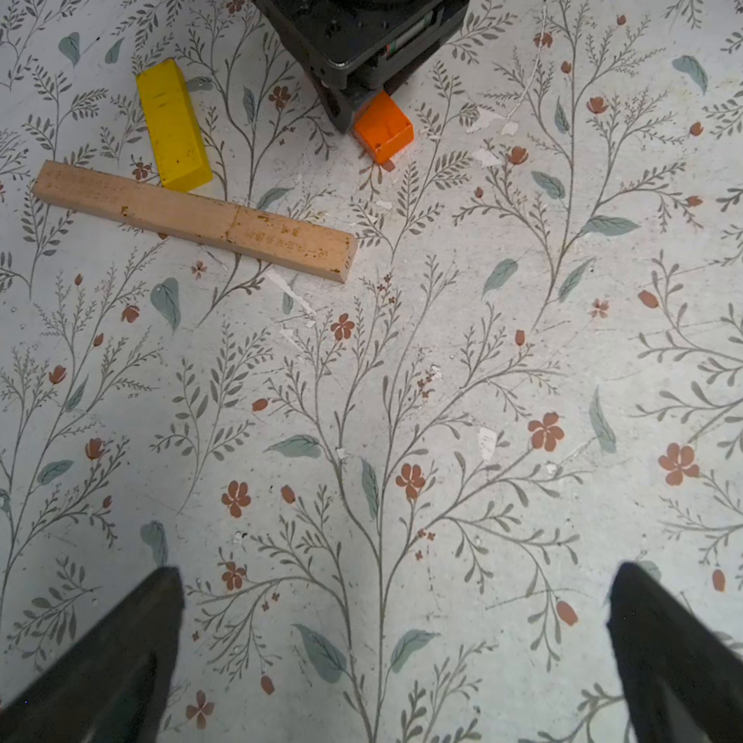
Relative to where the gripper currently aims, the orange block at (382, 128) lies 6 mm to the left and 57 mm up.
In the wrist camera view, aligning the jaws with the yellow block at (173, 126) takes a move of 142 mm to the left and 55 mm up.
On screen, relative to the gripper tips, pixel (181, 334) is higher.
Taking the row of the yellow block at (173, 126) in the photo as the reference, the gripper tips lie below it.
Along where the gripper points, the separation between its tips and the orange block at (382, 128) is 239 mm.
